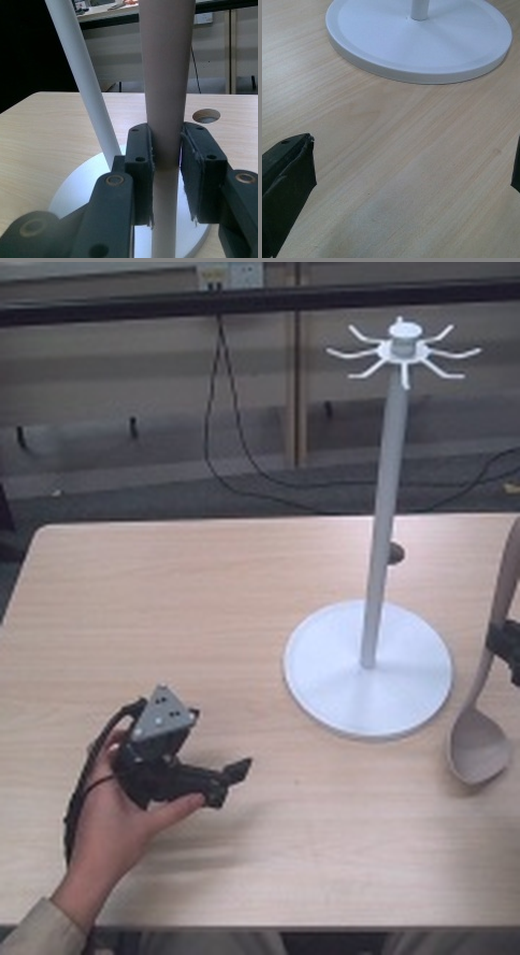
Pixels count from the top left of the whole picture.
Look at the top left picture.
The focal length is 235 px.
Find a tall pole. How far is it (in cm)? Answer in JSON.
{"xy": [81, 81], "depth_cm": 20.7}
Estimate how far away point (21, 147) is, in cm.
46.9
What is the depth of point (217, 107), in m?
0.446
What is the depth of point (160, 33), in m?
0.072
